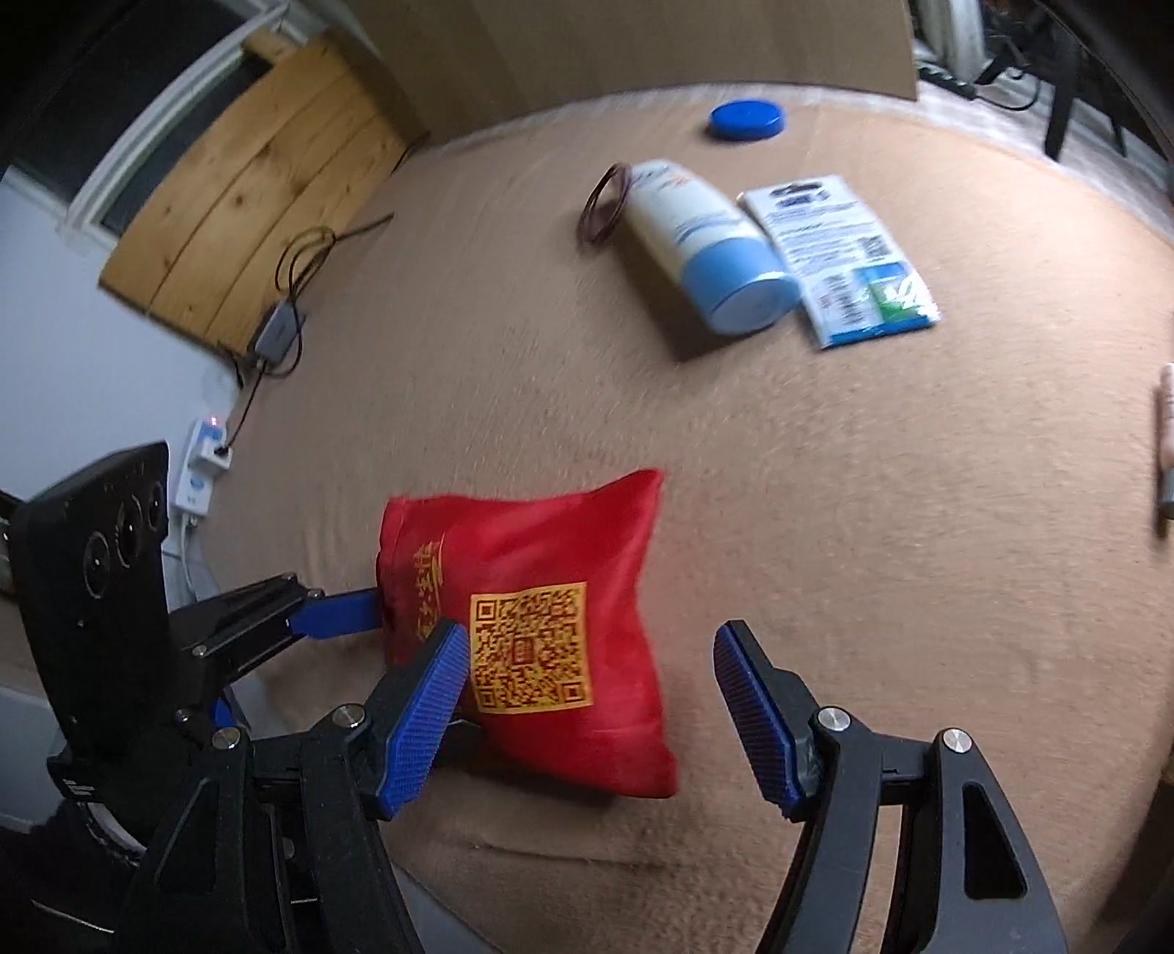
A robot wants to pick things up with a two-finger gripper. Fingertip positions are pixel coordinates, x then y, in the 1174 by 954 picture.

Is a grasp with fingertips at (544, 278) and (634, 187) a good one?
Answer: No

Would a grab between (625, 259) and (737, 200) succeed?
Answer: Yes

